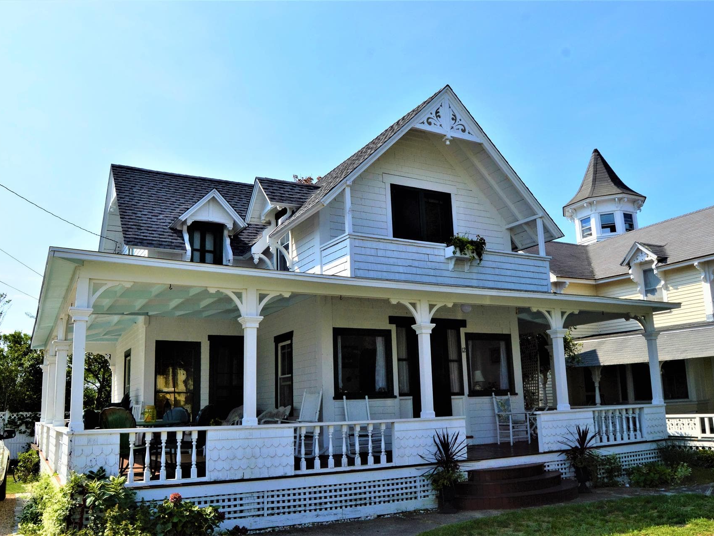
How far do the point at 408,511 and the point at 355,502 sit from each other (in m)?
0.91

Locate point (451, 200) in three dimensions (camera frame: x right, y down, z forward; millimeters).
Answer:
(2185, -1551, 14585)

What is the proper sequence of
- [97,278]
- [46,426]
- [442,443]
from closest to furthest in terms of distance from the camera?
[97,278] → [442,443] → [46,426]

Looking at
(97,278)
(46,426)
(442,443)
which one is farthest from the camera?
(46,426)

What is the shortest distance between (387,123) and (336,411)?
312 inches

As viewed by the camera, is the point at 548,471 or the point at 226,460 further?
the point at 548,471

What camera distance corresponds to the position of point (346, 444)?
37.7ft

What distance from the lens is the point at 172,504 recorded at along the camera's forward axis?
25.6 feet

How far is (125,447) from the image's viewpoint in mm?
9445

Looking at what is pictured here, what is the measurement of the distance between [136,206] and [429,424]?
9145 mm

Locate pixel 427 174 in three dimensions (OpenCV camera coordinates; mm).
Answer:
(1617, -2126, 14439)

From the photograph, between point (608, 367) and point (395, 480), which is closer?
point (395, 480)

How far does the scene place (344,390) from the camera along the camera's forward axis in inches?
475

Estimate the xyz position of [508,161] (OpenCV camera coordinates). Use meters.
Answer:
(3.39, -2.37, 14.12)

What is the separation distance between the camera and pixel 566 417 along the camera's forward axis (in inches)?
472

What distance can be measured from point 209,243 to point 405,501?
8031 mm

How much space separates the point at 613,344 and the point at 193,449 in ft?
51.8

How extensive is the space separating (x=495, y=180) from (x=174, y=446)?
920 centimetres

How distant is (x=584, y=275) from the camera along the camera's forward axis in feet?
77.2

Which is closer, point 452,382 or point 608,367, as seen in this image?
point 452,382

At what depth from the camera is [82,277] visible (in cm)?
854

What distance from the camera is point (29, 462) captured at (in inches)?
615

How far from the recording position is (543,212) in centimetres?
1430
